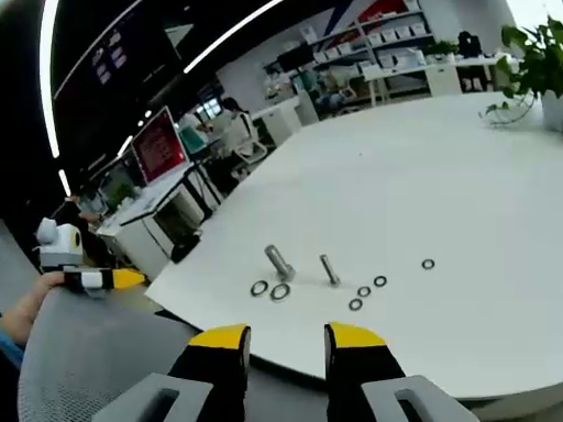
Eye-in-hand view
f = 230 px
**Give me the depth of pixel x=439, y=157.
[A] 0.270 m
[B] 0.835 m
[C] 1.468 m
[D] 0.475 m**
[D]

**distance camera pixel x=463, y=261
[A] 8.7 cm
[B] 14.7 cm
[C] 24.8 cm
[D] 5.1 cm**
[C]

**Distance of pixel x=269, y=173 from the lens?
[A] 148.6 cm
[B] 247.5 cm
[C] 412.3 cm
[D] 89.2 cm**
[D]

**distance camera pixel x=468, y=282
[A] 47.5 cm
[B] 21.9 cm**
[B]

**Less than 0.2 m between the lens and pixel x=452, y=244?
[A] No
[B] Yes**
[A]

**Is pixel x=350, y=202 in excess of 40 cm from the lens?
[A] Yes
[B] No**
[A]

